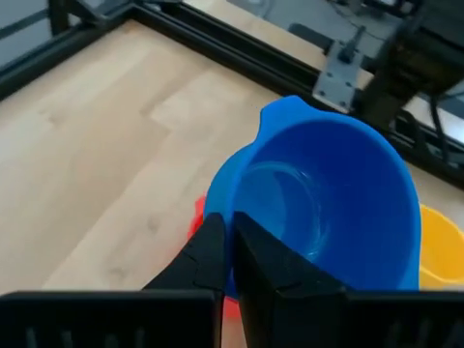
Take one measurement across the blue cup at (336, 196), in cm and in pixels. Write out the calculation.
Physical size ≈ 7.5 cm
Opposite edges: (228, 159), (420, 225)
Apparent size = √((420 − 228)² + (225 − 159)²) = 203 px
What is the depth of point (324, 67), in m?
0.455
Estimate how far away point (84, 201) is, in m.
0.272
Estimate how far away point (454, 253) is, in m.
0.285
